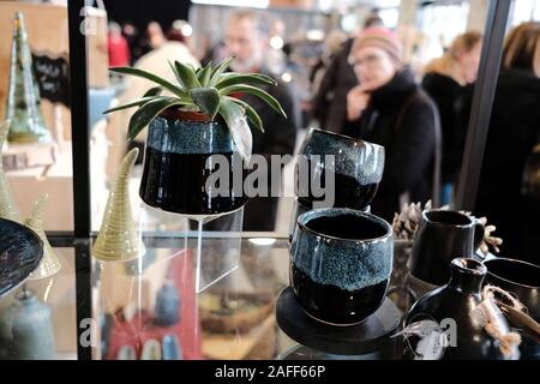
Q: From this photo, how wide is the woman wearing pink knit hat?
[A] 0.40 meters [B] 0.09 meters [C] 0.19 meters
A: A
Q: Give the depth of the blurred person in background at <275, 124> relative to the camera.
[A] 0.71 meters [B] 3.32 meters [C] 1.53 meters [D] 7.20 meters
A: B
Q: What is the direct line distance between the woman wearing pink knit hat at <394, 121> and the blurred person in background at <275, 124>?
[A] 0.29 meters [B] 0.50 meters
A: B
